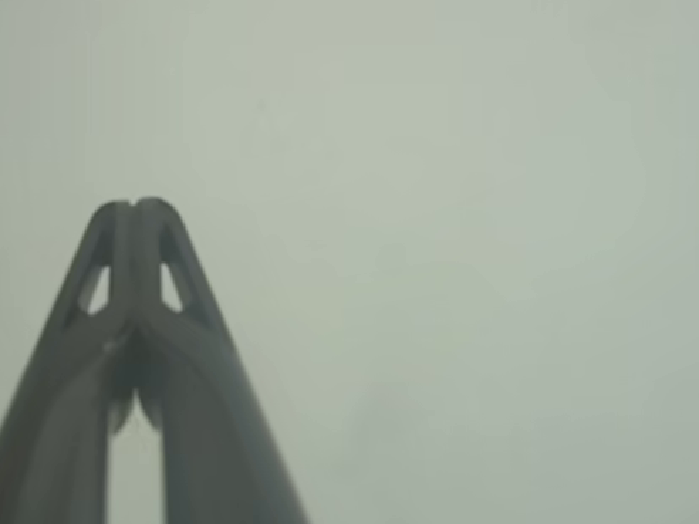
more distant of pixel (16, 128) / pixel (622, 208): pixel (622, 208)
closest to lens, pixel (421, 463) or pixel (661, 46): pixel (661, 46)
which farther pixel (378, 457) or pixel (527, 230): pixel (378, 457)
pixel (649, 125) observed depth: 0.737 m
